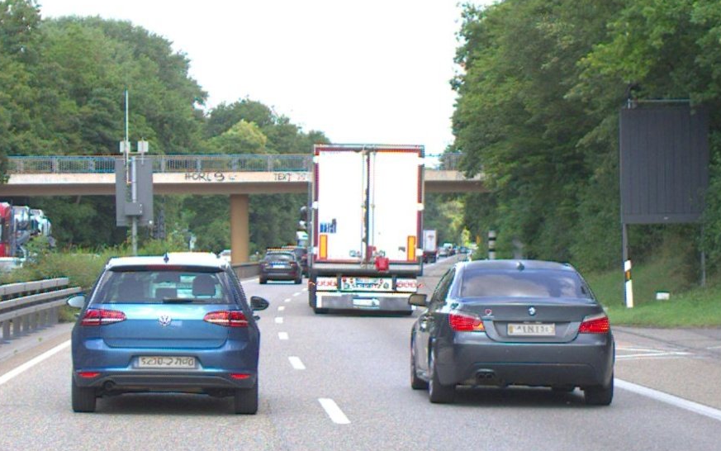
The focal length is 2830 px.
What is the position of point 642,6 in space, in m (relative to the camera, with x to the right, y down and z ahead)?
(6.99, -5.41, 70.93)

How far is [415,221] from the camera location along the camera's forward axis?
6522 centimetres

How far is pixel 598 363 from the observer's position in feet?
87.7

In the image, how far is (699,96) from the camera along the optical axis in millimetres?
70691

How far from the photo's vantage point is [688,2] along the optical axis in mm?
61965

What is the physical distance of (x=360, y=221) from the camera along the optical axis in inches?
2567

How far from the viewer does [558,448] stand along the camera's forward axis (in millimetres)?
22067

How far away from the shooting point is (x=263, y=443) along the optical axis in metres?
22.1

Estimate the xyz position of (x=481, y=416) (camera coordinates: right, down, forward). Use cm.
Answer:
(110, 173, 2586)

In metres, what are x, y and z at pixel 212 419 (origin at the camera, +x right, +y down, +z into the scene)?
(-1.30, 1.69, 24.83)

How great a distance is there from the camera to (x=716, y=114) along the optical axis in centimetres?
6849

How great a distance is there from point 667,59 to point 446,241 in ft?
21.2

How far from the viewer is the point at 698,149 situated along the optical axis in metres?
68.5
